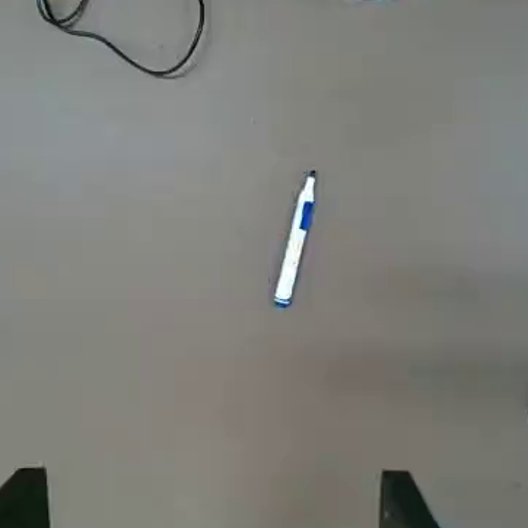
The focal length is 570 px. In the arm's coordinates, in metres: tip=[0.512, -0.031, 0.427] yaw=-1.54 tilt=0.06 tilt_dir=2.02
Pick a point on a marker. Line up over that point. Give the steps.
Marker: at (305, 200)
Spot straight below the gripper: (270, 281)
Error right in the picture: about 0.035 m
Error up in the picture: about 0.081 m
Picture right, in the arm's axes = (cos(yaw), sin(yaw)) = (cos(-1.54), sin(-1.54)) = (0.031, -1.000)
Picture up, in the arm's axes = (-sin(yaw), cos(yaw)) = (1.000, 0.031)
Move = error right * picture right + error up * picture up = 0.035 * (0.031, -1.000) + 0.081 * (1.000, 0.031) = (0.082, -0.032) m
Target = tip + move = (0.512, -0.031) + (0.082, -0.032) = (0.594, -0.063) m
Distance to move = sqrt(0.082^2 + (-0.032)^2) = 0.088 m
Lined up before moving (within 0.02 m)? 0.088 >= 0.02, so no
